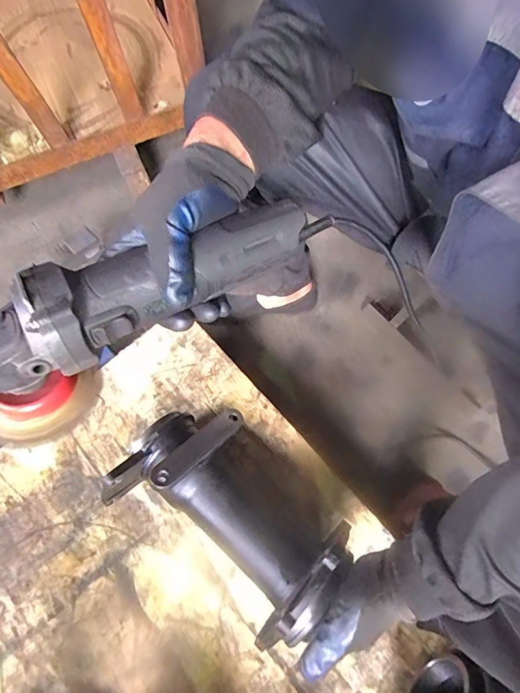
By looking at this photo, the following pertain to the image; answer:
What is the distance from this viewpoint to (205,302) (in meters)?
0.335

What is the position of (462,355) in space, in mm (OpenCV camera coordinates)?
(396, 18, 789)

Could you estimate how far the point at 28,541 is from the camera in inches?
22.36

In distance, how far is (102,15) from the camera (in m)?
0.607

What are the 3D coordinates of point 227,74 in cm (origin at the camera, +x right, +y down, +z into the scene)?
(-2.7, -22.0, 32.7)

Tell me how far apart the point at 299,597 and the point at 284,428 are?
0.761 ft

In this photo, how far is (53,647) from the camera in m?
0.528

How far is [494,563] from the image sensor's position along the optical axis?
0.341 meters

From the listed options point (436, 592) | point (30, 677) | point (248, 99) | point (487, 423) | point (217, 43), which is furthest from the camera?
point (217, 43)

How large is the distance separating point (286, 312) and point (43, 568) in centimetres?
57.2

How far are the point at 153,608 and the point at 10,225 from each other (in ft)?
2.571

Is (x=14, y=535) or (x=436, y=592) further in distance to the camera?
(x=14, y=535)

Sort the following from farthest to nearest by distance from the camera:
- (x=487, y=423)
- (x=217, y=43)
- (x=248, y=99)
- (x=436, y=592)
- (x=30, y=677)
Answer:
(x=217, y=43)
(x=487, y=423)
(x=30, y=677)
(x=436, y=592)
(x=248, y=99)

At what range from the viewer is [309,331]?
0.802 meters

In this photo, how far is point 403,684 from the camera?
52.7 cm

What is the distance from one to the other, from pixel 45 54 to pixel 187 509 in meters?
0.984

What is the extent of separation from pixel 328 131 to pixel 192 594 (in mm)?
606

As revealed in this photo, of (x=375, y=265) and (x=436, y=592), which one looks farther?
(x=375, y=265)

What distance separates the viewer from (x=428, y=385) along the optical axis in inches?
31.29

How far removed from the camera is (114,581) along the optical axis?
55.2cm

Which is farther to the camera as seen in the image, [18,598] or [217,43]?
[217,43]

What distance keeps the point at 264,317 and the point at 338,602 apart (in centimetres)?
51.1

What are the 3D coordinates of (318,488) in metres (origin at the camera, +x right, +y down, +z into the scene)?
(0.087, 0.211, 0.603)
